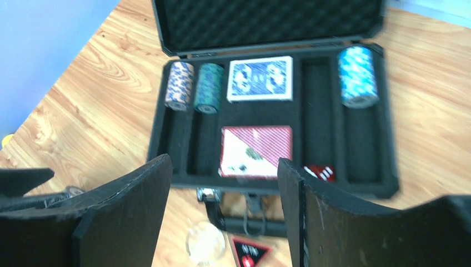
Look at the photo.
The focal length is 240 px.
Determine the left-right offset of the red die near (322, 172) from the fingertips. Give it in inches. right: 5 inches
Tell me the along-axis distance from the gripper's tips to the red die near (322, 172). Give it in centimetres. around 7 centimetres
